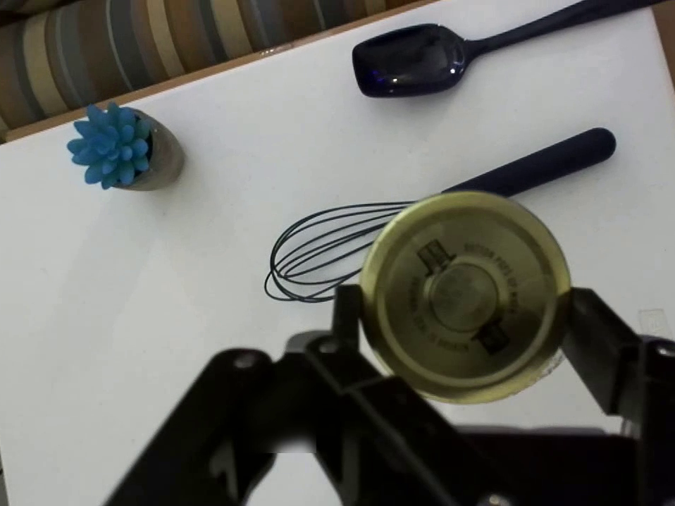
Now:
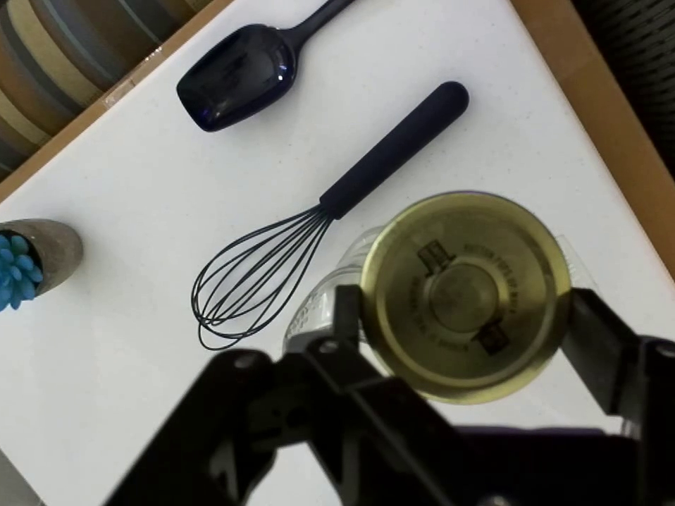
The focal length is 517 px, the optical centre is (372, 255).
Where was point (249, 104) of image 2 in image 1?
[412, 84]
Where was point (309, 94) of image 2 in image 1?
[462, 102]
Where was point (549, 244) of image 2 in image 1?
moved
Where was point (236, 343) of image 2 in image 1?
[288, 312]
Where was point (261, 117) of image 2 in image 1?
[411, 106]
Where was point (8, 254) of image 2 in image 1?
[129, 132]
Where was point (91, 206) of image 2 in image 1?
[209, 133]
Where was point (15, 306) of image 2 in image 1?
[104, 187]
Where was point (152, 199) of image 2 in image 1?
[272, 145]
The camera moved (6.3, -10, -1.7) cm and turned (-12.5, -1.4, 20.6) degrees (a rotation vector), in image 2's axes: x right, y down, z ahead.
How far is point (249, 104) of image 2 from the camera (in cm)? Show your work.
In image 1: (412, 84)
Lens distortion: small
With the camera's turn undone = (412, 84) rotated by (12.5, 1.4, -20.6) degrees = (338, -57)
Shift in y = -57 − 104 = -161 px
Pixels from centre = -57 − 255 = -312 px
Depth = (focal length × move down − pixels from centre × move ahead) / shift = (517 × (-10) − (-312) × (-1.7)) / (-161) = (-5170 − 530.4) / (-161) = -5700.4 / (-161) = 35.4 cm
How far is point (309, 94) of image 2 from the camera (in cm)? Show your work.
In image 1: (462, 102)
Lens distortion: small
With the camera's turn undone = (462, 102) rotated by (12.5, 1.4, -20.6) degrees = (397, -58)
Shift in y = -58 − 94 = -152 px
Pixels from centre = -58 − 255 = -313 px
Depth = (focal length × move down − pixels from centre × move ahead) / shift = (517 × (-10) − (-313) × (-1.7)) / (-152) = (-5170 − 532.1) / (-152) = -5702.1 / (-152) = 37.5 cm
